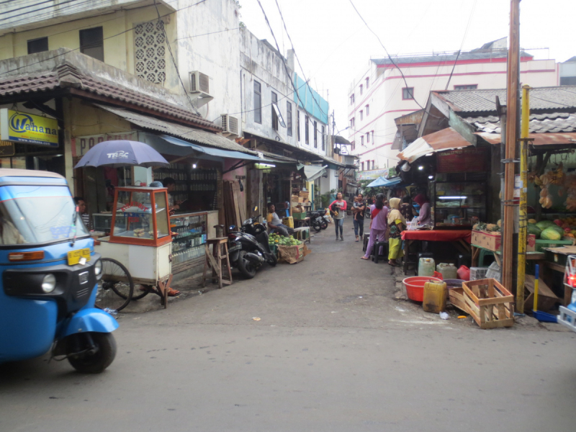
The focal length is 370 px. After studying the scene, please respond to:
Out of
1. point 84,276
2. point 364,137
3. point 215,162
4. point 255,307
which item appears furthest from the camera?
point 364,137

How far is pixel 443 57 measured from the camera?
31062 mm

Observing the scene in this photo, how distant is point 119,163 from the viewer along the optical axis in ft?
19.9

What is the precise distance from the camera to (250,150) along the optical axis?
10.9 m

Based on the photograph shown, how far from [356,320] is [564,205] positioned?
4.81 meters

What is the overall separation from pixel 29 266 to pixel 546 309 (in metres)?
6.61

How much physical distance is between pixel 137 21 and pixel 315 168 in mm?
7645

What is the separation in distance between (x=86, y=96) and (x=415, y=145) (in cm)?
664

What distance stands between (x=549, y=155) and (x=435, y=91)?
3364mm

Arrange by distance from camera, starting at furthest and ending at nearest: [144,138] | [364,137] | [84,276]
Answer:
[364,137], [144,138], [84,276]

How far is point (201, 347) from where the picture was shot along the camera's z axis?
4.44m

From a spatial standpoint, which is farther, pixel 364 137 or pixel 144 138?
pixel 364 137

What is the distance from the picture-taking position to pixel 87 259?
3764 millimetres

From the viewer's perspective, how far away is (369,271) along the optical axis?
9.02 m

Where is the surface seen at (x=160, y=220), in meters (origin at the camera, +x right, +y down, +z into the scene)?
(-2.16, 0.08, 6.24)

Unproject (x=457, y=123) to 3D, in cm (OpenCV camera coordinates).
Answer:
(324, -177, 707)

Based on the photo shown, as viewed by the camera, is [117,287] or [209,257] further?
[209,257]

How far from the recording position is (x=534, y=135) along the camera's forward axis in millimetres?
5840

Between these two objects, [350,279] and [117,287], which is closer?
[117,287]

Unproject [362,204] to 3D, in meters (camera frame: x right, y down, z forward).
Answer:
(3.50, -0.56, 17.39)

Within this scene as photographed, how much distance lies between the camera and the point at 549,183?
647cm

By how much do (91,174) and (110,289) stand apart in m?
3.24

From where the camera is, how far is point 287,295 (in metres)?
7.06
